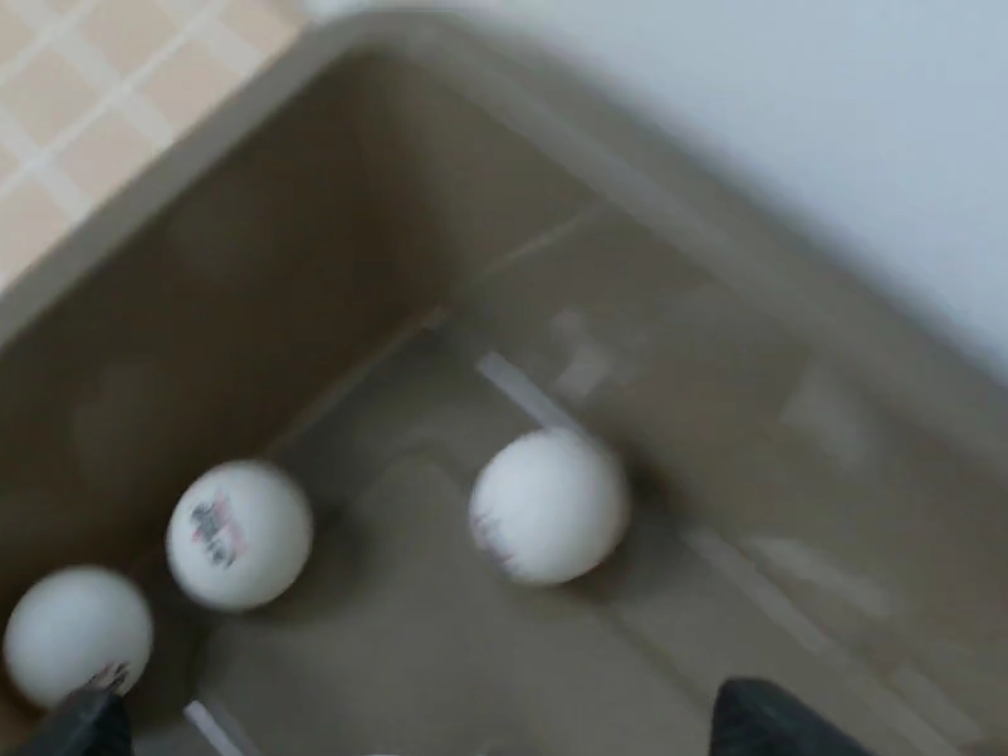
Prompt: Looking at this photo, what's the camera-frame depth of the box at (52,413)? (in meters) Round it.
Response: That's 0.31 meters.

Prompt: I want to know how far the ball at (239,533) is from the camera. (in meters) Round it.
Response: 0.32 meters from the camera.

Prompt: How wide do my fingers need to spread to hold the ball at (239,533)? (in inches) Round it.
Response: 2 inches or so.

